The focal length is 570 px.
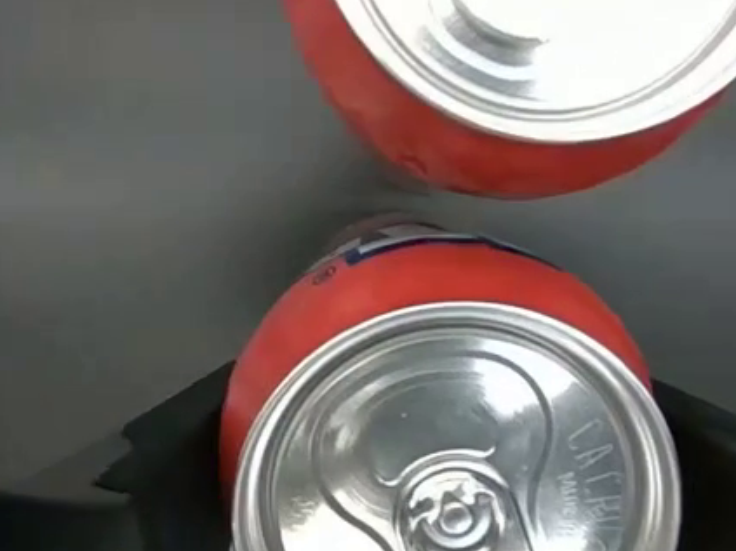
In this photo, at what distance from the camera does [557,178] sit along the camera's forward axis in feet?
0.244

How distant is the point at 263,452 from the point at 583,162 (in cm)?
5.4

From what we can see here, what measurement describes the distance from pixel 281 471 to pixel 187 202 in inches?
5.25

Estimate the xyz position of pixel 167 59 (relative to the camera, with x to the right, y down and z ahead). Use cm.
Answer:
(-6.3, -6.8, 17.8)

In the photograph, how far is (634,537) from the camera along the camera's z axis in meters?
0.070

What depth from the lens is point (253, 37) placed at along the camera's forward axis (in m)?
0.177

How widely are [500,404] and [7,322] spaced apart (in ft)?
0.600

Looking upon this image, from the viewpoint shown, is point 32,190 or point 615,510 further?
point 32,190

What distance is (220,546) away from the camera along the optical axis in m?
0.081

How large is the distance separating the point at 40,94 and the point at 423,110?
0.162 m

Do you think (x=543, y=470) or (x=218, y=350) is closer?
(x=543, y=470)

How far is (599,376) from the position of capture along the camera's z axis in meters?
0.068

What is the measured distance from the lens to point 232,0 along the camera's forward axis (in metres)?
0.175

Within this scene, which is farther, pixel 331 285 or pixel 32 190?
pixel 32 190

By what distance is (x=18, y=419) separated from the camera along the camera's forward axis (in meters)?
0.195

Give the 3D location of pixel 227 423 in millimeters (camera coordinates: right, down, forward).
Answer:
(-20, 21, 78)

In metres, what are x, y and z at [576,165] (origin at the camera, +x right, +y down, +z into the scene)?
(0.027, -0.014, 0.072)

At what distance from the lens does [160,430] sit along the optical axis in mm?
74

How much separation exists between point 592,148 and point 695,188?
0.468 ft

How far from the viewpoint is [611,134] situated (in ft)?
0.208
